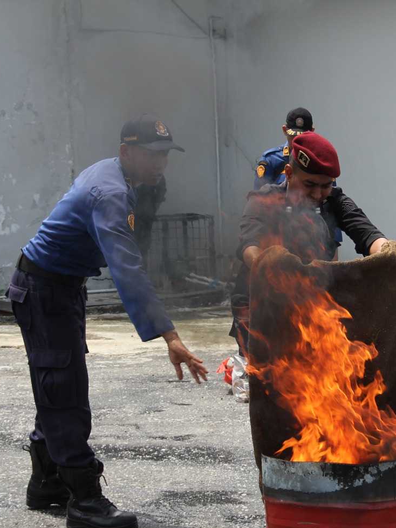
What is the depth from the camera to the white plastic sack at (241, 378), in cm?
623.4
